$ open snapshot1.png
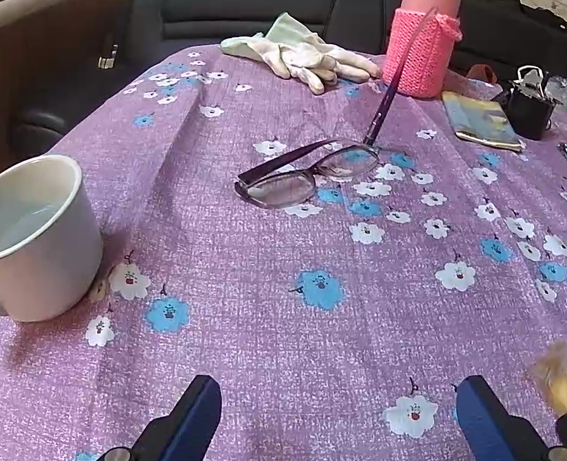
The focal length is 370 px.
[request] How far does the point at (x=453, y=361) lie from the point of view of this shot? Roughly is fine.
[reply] 0.17 meters
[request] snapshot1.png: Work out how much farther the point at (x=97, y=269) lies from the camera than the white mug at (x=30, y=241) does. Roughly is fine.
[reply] 0.06 meters
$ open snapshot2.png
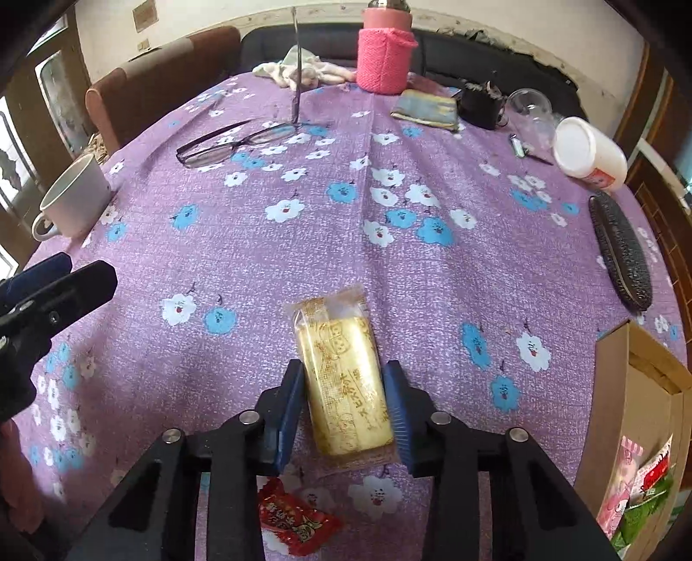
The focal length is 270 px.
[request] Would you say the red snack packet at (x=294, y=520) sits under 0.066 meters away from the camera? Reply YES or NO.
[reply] NO
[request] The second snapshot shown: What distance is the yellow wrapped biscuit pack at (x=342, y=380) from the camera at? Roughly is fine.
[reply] 0.12 meters
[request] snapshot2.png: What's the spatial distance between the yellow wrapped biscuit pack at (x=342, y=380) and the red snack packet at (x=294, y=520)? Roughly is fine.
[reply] 0.07 meters
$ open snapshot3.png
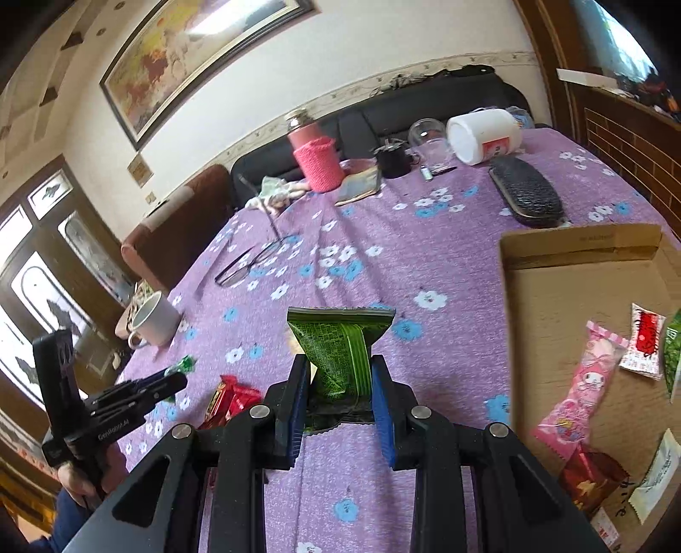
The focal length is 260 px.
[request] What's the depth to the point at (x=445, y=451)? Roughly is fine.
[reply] 0.06 meters
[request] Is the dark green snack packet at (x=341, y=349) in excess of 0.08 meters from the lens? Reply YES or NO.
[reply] YES
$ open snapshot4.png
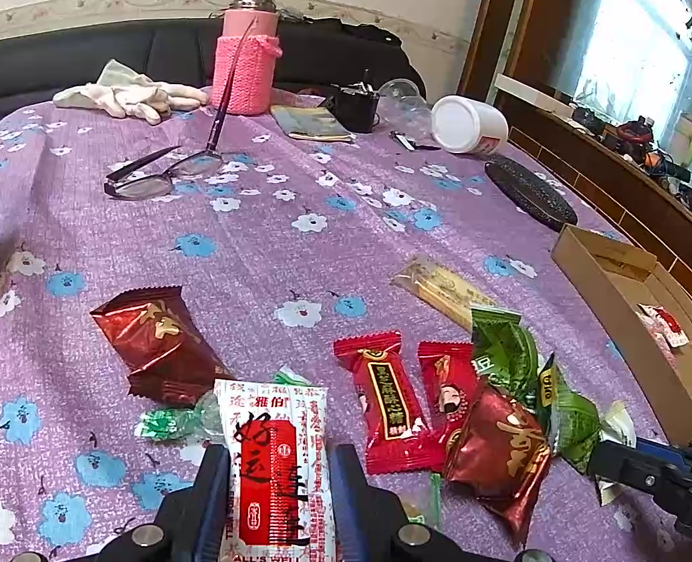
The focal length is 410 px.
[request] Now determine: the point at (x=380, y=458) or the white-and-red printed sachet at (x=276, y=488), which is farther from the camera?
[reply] the point at (x=380, y=458)
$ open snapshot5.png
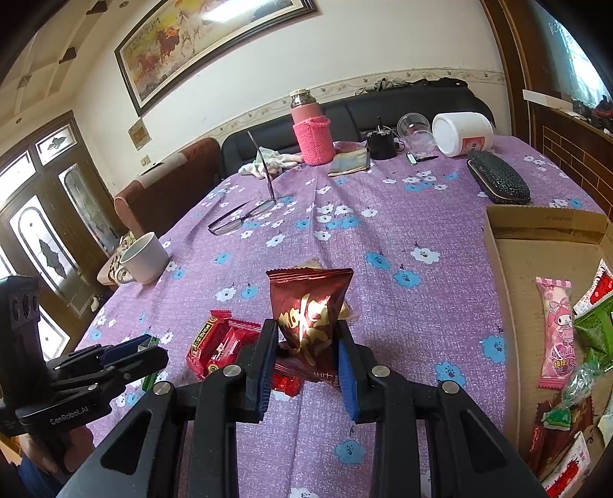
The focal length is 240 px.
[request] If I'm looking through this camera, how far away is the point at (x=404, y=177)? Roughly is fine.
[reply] 0.34 meters
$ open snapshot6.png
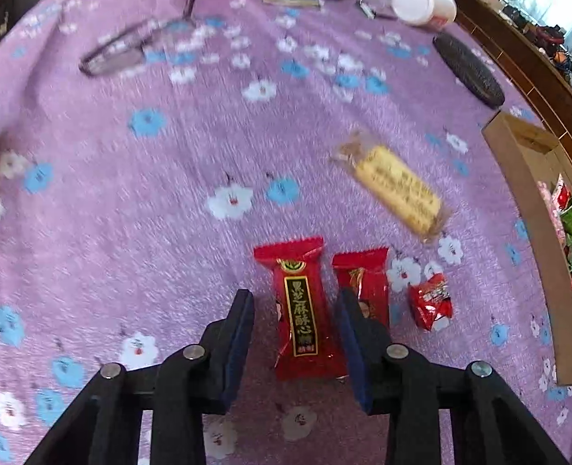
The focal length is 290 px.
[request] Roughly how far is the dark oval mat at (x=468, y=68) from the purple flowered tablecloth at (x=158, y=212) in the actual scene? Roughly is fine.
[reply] 0.41 meters
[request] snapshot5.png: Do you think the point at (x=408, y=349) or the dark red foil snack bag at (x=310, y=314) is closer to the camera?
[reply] the dark red foil snack bag at (x=310, y=314)
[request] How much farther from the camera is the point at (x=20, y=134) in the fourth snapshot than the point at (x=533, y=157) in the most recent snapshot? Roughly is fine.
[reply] 0.07 meters
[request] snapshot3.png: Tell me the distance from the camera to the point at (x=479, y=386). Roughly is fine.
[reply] 0.15 meters
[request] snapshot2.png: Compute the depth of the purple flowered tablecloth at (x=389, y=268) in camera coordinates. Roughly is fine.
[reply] 0.15 meters
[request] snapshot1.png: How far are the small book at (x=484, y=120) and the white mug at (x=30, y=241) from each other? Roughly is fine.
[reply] 0.44 meters
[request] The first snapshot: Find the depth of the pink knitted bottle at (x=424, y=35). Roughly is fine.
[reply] 0.37 meters
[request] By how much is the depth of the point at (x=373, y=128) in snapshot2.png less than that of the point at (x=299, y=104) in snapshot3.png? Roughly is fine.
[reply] 1.09 meters
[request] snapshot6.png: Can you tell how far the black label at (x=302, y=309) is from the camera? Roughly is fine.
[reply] 0.12 meters
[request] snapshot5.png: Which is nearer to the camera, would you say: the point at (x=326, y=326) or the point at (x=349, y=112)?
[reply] the point at (x=326, y=326)
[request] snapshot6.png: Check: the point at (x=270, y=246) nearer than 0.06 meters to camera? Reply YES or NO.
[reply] NO
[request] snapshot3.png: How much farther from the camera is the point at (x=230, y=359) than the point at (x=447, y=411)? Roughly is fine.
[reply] 0.13 meters
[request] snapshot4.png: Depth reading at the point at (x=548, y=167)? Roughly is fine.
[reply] 1.23 meters
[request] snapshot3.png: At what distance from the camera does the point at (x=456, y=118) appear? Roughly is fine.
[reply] 0.31 meters
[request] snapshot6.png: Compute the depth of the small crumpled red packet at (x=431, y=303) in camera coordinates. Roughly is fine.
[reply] 0.15 meters
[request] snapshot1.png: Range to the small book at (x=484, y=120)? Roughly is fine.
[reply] 0.38 meters
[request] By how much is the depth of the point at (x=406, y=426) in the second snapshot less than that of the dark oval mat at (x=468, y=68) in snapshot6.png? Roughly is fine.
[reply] 0.21 meters
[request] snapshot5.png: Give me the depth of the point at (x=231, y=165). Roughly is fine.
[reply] 1.54 meters
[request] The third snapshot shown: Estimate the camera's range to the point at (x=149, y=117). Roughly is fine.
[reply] 1.36 meters
